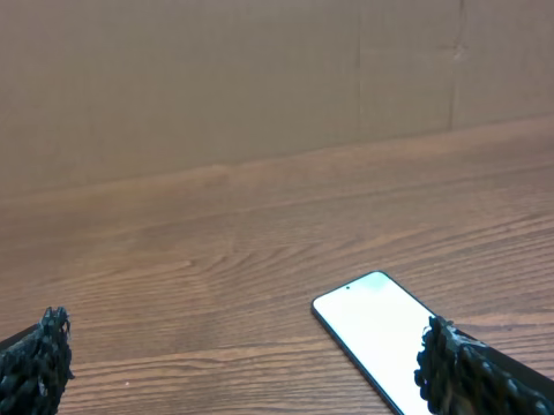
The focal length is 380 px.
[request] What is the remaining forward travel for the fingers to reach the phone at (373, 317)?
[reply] about 15.5 centimetres
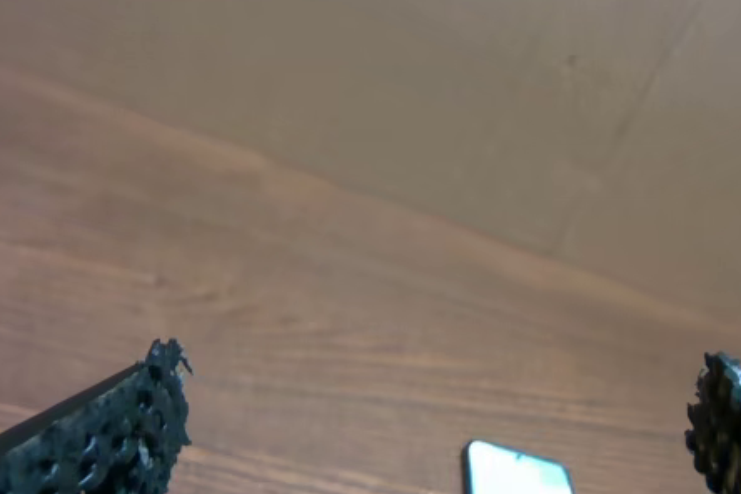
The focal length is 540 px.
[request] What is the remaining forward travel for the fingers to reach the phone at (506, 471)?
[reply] about 16.5 centimetres
